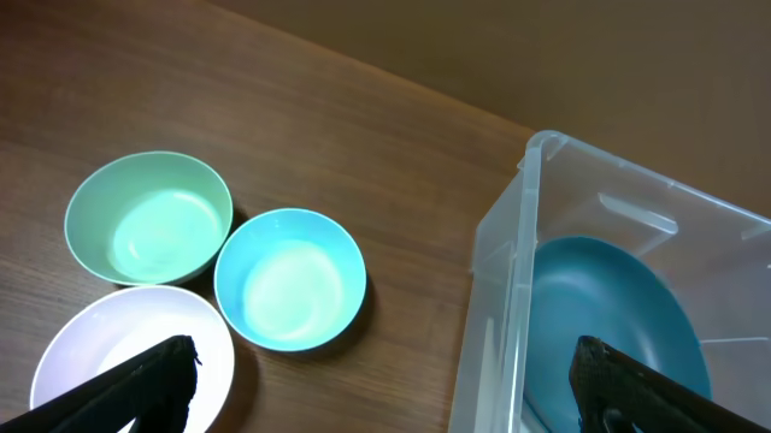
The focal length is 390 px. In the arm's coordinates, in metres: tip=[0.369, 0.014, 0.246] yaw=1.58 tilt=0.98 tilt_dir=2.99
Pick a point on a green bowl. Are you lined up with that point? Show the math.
Green bowl: at (148, 217)
Spot straight below the gripper: (307, 407)
Error right in the image ≈ -0.161 m
Error up in the image ≈ 0.152 m
Image right, in the arm's axes = (cos(yaw), sin(yaw)) = (cos(1.58), sin(1.58)) = (-0.009, 1.000)
Image up, in the arm's axes = (-sin(yaw), cos(yaw)) = (-1.000, -0.009)
Move = error right × image right + error up × image up = -0.161 × (-0.009, 1.000) + 0.152 × (-1.000, -0.009) = (-0.151, -0.162) m
Goal = tip + move = (0.369, 0.014) + (-0.151, -0.162) = (0.218, -0.148) m
Distance to move = √((-0.151)² + (-0.162)²) = 0.221 m
Lined up (within 0.02 m)? 0.221 ≥ 0.02, so no
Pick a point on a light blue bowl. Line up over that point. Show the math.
Light blue bowl: at (292, 279)
Spot straight below the gripper: (307, 407)
Error right in the image ≈ -0.026 m
Error up in the image ≈ 0.106 m
Image right, in the arm's axes = (cos(yaw), sin(yaw)) = (cos(1.58), sin(1.58)) = (-0.009, 1.000)
Image up, in the arm's axes = (-sin(yaw), cos(yaw)) = (-1.000, -0.009)
Move = error right × image right + error up × image up = -0.026 × (-0.009, 1.000) + 0.106 × (-1.000, -0.009) = (-0.106, -0.027) m
Goal = tip + move = (0.369, 0.014) + (-0.106, -0.027) = (0.263, -0.013) m
Distance to move = √((-0.106)² + (-0.027)²) = 0.109 m
Lined up before the move (within 0.02 m)? 0.109 ≥ 0.02, so no
